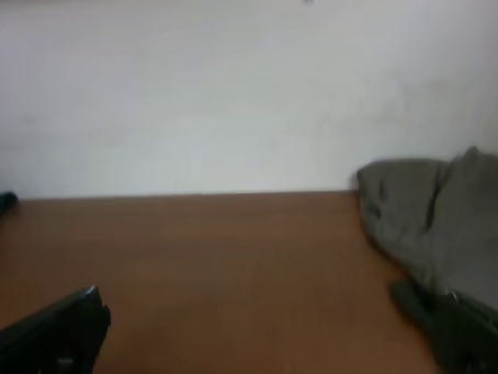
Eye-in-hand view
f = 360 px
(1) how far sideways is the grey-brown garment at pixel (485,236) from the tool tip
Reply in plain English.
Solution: The horizontal offset in the image from the tool tip to the grey-brown garment at pixel (485,236) is 25.9 centimeters to the right.
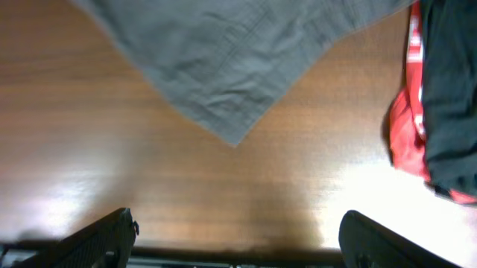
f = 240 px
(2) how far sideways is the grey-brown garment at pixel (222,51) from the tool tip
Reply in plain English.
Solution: The horizontal offset in the image from the tool tip to the grey-brown garment at pixel (222,51) is 2.3 centimeters to the left.
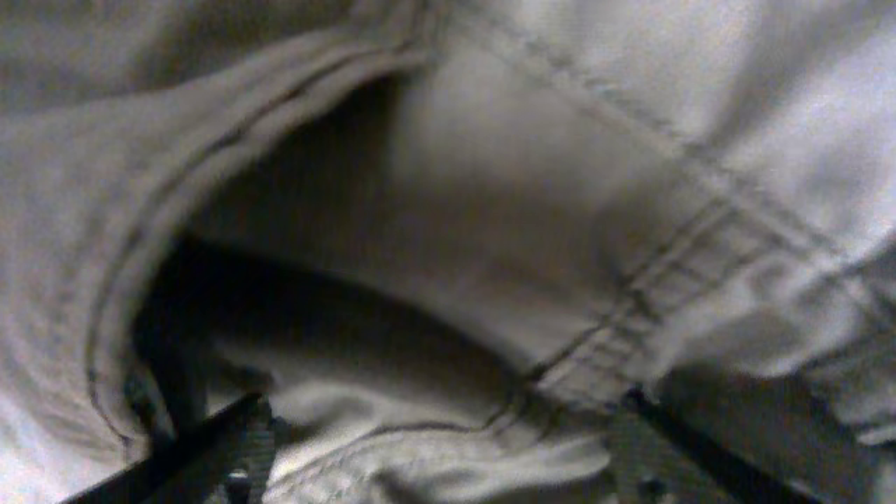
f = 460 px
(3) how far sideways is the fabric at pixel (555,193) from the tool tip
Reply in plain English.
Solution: The horizontal offset in the image from the tool tip to the fabric at pixel (555,193) is 2.1 centimeters to the right.
